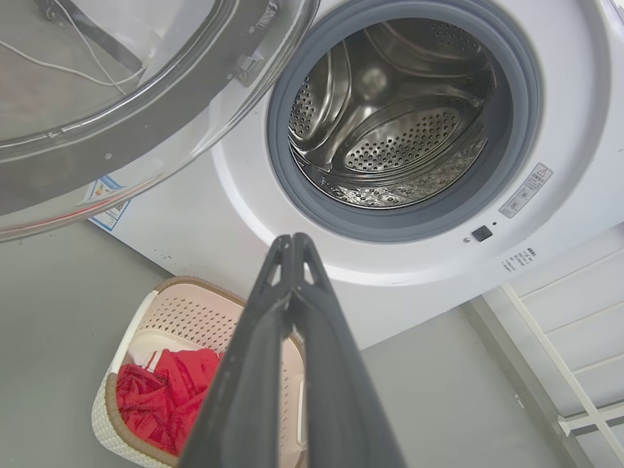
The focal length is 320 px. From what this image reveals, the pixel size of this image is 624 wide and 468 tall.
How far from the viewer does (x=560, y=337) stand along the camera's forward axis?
180.3 cm

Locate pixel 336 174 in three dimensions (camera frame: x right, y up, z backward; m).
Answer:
(0.065, 0.166, -0.891)

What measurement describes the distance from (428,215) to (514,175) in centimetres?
12.6

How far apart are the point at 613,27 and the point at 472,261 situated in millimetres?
336

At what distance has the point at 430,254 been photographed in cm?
53.4

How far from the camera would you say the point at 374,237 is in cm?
52.9

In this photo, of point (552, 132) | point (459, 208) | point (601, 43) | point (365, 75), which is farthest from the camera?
point (365, 75)

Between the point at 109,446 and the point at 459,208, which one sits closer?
the point at 109,446

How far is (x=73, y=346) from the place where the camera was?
0.463 meters

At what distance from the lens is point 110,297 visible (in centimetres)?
53.5

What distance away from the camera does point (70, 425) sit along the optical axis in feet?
1.353

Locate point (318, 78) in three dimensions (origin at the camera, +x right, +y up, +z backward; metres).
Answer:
(0.013, 0.362, -0.735)

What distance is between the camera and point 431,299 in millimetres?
570

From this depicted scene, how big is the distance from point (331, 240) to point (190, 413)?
330 mm

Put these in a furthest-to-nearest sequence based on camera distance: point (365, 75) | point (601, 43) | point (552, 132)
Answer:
point (365, 75)
point (552, 132)
point (601, 43)

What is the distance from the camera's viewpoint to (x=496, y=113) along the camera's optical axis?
413 millimetres

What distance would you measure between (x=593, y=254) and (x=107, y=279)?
2119 mm

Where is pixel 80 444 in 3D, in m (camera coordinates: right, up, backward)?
(-0.311, -0.284, -0.409)

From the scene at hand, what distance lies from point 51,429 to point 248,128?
0.481m

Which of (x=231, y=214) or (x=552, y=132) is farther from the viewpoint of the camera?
(x=231, y=214)

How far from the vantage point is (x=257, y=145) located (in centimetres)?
45.3

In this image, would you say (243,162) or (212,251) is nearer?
(243,162)

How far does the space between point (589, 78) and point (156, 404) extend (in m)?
0.689
